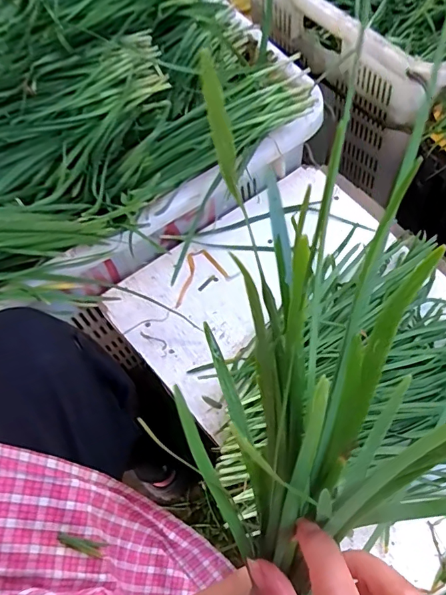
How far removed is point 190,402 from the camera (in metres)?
0.528

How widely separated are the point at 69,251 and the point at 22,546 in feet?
1.055

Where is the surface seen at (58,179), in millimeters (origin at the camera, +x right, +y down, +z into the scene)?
(-185, -122, 638)

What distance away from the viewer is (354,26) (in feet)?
2.571

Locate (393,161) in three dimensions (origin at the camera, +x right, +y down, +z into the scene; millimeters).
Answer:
(332, -241, 888)

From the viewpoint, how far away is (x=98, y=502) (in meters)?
0.396

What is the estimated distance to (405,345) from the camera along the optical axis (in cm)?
50.4

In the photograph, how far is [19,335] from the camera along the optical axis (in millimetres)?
448

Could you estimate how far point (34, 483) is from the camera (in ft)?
1.224

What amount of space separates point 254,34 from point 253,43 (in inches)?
0.45

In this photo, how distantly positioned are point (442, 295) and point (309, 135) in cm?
28.0

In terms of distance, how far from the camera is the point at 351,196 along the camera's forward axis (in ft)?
2.284

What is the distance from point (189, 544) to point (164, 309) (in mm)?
286

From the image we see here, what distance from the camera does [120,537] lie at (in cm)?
41.7

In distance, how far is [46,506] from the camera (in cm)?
37.1

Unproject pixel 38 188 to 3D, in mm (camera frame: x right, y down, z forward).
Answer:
(-207, -110, 632)
